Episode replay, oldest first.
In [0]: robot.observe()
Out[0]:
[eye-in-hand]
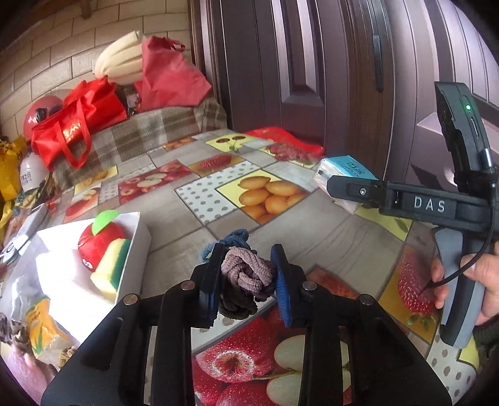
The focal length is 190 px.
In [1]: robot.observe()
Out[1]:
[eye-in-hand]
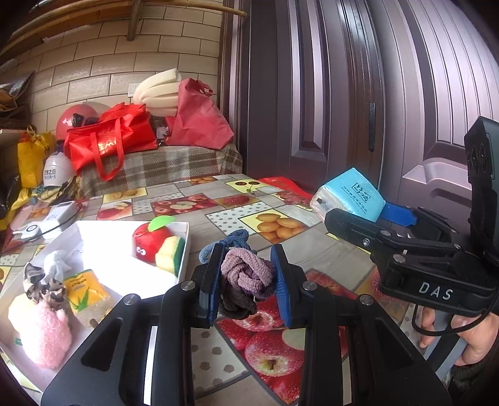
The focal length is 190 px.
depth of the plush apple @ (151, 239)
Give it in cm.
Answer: 24.6 cm
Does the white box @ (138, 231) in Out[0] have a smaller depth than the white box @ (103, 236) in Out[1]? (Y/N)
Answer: Y
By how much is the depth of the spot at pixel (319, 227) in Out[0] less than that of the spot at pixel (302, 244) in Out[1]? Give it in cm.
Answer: 10.3 cm
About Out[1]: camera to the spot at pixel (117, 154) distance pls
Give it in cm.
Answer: 59.3 cm
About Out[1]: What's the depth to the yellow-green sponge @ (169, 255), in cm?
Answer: 21.6 cm
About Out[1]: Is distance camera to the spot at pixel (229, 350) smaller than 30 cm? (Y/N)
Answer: Y
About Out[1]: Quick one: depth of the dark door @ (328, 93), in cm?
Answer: 66.1 cm
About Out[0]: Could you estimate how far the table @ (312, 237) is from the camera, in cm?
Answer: 21.0 cm
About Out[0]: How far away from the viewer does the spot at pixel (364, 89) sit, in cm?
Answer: 32.9 cm
